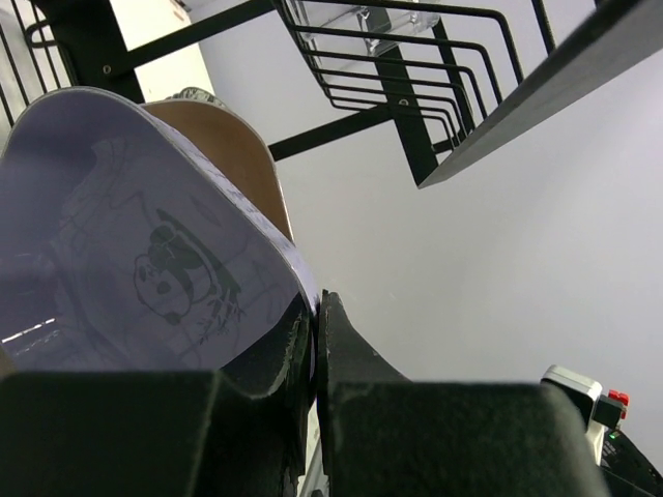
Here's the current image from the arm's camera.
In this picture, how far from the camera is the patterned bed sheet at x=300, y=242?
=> This photo doesn't show any patterned bed sheet.
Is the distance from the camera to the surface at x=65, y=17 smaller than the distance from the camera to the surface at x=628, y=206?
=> Yep
